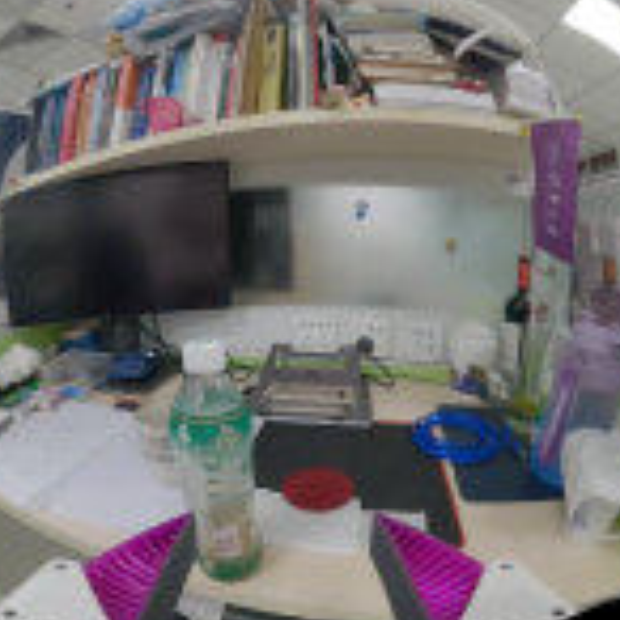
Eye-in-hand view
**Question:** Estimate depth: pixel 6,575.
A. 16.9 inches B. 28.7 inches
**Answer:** B. 28.7 inches

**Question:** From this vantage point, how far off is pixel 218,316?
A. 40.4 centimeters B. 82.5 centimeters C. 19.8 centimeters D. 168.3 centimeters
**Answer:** B. 82.5 centimeters

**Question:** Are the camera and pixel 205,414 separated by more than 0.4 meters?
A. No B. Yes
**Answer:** A. No

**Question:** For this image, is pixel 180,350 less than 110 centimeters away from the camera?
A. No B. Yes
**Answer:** B. Yes

